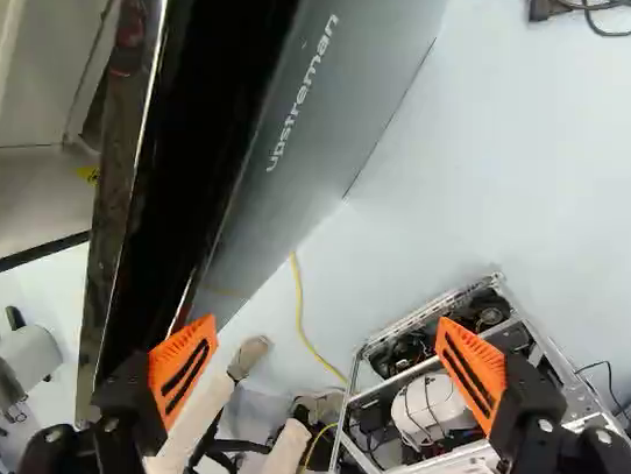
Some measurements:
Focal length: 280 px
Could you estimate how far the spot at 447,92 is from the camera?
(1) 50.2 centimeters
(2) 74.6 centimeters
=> 2
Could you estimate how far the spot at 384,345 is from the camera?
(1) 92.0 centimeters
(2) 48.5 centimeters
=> 1
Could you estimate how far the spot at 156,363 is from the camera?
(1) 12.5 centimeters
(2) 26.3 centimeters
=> 1
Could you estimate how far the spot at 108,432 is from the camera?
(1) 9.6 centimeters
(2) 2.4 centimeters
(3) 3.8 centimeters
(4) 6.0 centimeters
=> 1
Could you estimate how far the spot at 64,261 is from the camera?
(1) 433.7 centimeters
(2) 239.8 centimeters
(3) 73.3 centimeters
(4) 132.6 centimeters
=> 4
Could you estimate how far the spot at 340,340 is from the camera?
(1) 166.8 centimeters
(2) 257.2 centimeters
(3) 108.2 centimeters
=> 3
